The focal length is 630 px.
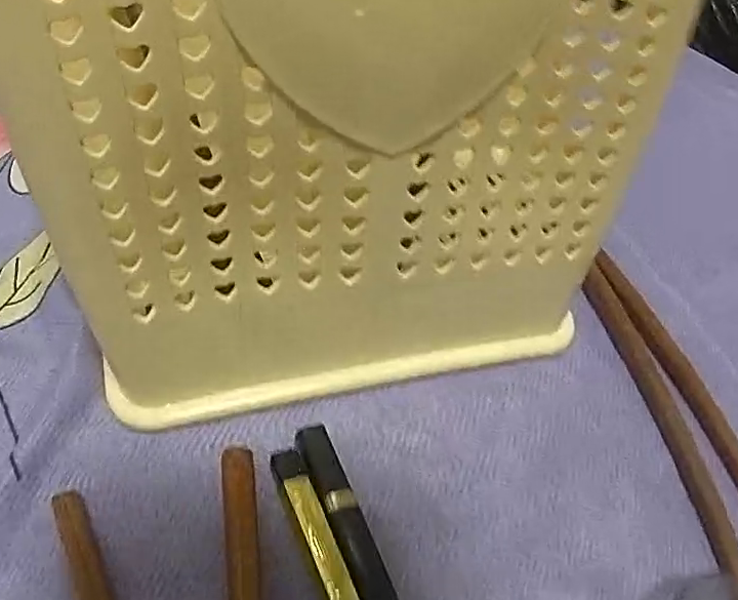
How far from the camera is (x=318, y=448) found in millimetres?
142

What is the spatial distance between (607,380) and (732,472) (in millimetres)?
46

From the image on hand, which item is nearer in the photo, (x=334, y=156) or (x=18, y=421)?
(x=334, y=156)

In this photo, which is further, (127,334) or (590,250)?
(590,250)

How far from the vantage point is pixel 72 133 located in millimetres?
91

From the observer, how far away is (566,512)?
0.464 feet

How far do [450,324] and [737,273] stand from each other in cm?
14.2

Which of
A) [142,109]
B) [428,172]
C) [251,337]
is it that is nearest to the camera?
[142,109]

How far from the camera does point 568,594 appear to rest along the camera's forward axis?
12.6cm

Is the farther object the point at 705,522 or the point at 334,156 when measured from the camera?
the point at 705,522

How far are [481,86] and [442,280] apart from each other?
0.051 m

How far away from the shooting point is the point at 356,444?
15.0 centimetres

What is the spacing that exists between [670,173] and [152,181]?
0.242 m

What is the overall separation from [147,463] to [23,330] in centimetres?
6.5

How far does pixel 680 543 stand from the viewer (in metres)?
0.138

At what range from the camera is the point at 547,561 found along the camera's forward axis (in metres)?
0.132

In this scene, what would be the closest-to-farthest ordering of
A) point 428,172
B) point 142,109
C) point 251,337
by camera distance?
point 142,109 → point 428,172 → point 251,337

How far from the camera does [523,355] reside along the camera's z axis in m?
0.172

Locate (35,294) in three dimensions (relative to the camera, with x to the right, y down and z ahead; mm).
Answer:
(-103, -6, 178)

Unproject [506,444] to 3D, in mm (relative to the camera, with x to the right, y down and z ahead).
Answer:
(35, 35, 154)

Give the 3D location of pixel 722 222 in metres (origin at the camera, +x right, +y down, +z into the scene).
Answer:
(0.153, -0.043, 0.244)

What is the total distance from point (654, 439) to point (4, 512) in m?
0.171

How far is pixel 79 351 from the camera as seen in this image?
16.2cm
